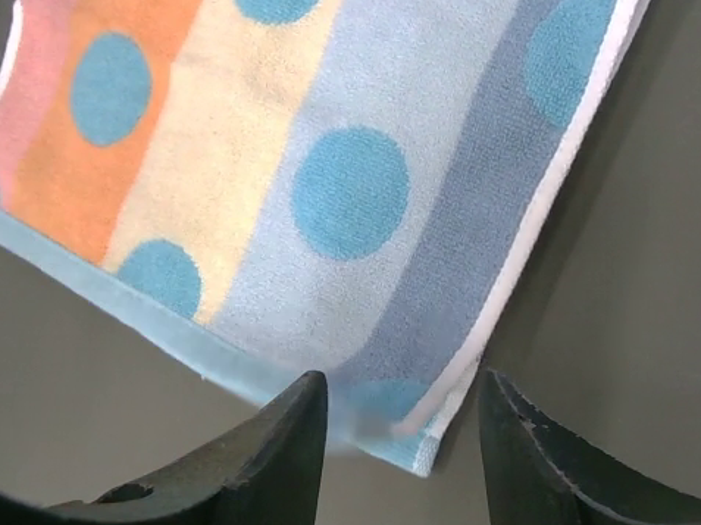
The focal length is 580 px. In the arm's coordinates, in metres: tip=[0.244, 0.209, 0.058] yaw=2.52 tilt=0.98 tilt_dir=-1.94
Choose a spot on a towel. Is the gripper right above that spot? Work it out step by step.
Towel: at (315, 138)
Spot straight below the gripper: (453, 373)
Gap right in the picture ≈ -0.050 m
Gap up in the picture ≈ 0.084 m
Picture right, in the arm's axes = (cos(yaw), sin(yaw)) = (cos(2.52), sin(2.52)) = (-0.813, 0.582)
Picture up, in the arm's axes = (-sin(yaw), cos(yaw)) = (-0.582, -0.813)
Move = gap right × picture right + gap up × picture up = -0.050 × (-0.813, 0.582) + 0.084 × (-0.582, -0.813) = (-0.008, -0.097) m
Goal = tip + move = (0.244, 0.209) + (-0.008, -0.097) = (0.236, 0.112) m
Distance to move = √((-0.008)² + (-0.097)²) = 0.097 m
Lined up (within 0.02 m)? 0.097 ≥ 0.02, so no
